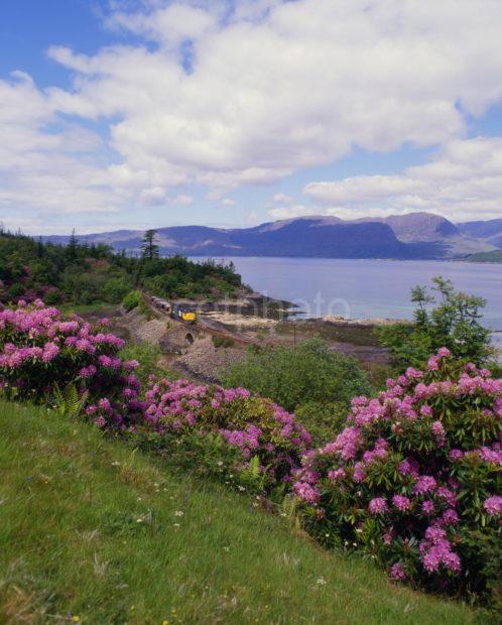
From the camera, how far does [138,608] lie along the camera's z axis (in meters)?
3.01

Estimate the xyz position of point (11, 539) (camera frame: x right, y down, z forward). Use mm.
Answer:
(-1733, 1645, 3375)

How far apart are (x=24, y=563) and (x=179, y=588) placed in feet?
3.54

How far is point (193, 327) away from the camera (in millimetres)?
61250

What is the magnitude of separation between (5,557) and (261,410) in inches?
312

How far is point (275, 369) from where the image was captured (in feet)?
80.0

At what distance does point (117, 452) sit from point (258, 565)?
3.36 metres

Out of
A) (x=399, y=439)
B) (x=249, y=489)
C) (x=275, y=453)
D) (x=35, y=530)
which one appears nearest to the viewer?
(x=35, y=530)

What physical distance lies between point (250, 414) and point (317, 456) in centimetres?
283

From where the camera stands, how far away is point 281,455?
10141 millimetres

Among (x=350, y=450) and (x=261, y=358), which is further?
(x=261, y=358)

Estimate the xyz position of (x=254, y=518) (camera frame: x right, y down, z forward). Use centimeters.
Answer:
(5, 280, 633)

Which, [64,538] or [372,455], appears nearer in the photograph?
[64,538]

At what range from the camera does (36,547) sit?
11.1ft

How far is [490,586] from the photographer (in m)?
4.96

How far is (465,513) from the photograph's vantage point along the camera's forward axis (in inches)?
244

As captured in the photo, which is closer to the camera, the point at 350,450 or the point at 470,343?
the point at 350,450

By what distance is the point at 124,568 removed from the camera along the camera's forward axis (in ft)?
11.4

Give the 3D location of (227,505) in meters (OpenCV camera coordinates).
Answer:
(-0.33, 2.65, 6.41)

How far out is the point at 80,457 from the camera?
5789 mm

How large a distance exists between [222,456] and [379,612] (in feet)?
14.5

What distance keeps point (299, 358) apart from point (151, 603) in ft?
71.4

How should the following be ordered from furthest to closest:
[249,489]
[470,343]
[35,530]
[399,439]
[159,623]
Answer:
[470,343]
[249,489]
[399,439]
[35,530]
[159,623]
